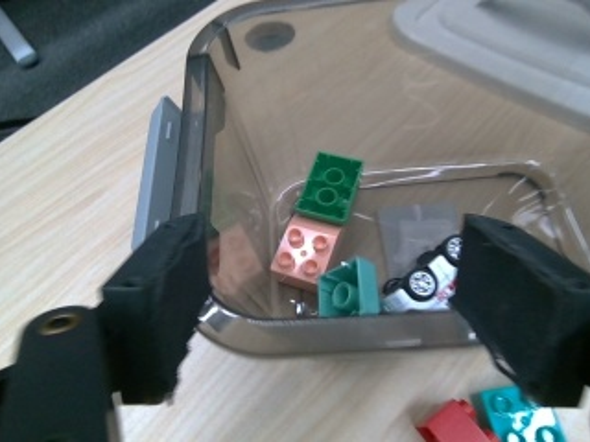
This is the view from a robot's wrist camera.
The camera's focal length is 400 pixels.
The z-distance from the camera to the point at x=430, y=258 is 0.209 metres.
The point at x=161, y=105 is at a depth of 0.188 metres.
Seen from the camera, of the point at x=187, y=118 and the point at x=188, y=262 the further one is the point at x=187, y=118.
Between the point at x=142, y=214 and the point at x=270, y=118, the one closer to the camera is the point at x=142, y=214.
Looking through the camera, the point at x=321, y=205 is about 0.250 metres away.
